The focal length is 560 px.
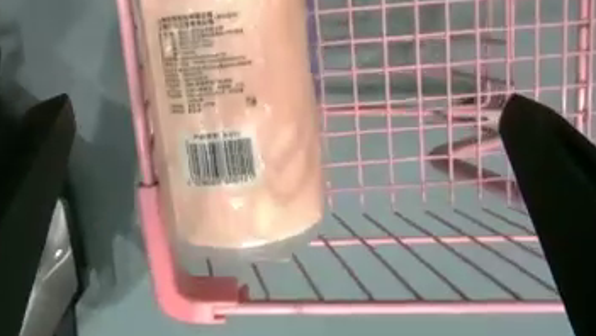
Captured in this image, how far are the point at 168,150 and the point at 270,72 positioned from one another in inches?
2.40

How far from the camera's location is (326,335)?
1102 millimetres

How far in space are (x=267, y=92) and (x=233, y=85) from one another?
16 mm

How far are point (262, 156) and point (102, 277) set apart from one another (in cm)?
88.5

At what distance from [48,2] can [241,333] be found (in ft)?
2.31

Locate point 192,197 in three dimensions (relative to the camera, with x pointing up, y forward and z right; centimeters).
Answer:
(-1.4, 26.0, -5.0)

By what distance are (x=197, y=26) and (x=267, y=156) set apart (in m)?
0.07

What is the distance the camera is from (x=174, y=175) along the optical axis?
262mm

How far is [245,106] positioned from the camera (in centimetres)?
24.7

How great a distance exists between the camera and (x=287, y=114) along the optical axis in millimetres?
258

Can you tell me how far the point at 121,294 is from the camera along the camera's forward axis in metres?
1.05

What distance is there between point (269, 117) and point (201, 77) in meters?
0.04

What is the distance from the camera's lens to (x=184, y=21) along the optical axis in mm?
235

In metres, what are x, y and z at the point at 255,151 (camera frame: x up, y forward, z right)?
(0.008, 0.253, -0.020)

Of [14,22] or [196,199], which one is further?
[14,22]

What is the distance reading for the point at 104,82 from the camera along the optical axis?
0.93 meters

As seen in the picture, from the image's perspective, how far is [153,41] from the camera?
239 millimetres

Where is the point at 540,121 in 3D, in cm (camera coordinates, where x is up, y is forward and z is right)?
(1.0, 12.0, 5.0)

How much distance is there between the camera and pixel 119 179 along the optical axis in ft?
3.22
